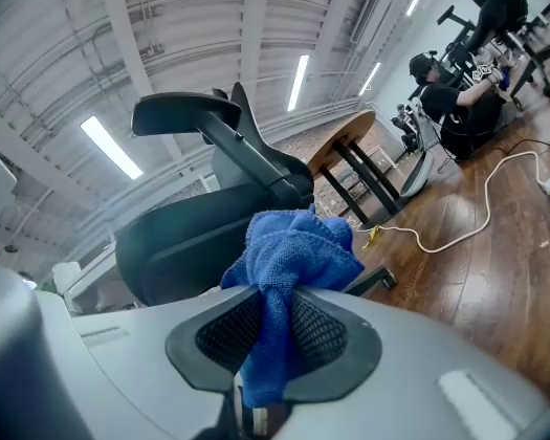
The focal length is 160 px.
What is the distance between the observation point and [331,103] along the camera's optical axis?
12.319 feet

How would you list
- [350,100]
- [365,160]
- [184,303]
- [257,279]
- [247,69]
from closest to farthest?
[184,303] < [257,279] < [365,160] < [247,69] < [350,100]

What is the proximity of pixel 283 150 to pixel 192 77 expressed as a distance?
2460mm

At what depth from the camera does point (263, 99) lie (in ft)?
9.158

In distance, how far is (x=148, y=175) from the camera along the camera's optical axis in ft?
8.212

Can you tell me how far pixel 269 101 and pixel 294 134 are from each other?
3.738 ft

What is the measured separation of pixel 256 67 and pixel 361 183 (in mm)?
3274

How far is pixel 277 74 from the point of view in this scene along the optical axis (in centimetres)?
241.7

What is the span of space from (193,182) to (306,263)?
347.6 centimetres

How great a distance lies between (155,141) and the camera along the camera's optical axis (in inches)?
86.91

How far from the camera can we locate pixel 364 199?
3146 millimetres

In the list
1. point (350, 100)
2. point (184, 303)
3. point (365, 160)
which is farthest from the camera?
point (350, 100)

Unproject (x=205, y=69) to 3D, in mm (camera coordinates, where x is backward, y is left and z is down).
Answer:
(-1686, 1072, -2275)

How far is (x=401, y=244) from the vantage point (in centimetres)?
64.9

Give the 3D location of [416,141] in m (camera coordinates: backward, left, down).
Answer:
(-3.072, -3.816, -2.018)

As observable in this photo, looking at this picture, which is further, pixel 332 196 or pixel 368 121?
pixel 332 196

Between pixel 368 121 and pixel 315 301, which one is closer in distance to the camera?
pixel 315 301

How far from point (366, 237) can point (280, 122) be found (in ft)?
11.059

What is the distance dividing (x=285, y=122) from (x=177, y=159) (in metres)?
2.583

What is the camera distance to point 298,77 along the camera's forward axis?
2138 mm

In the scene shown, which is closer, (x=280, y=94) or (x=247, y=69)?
(x=247, y=69)

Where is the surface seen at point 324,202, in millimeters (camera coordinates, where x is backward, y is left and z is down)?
(-3329, -1073, -369)

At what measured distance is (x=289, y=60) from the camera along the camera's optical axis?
7.276 ft
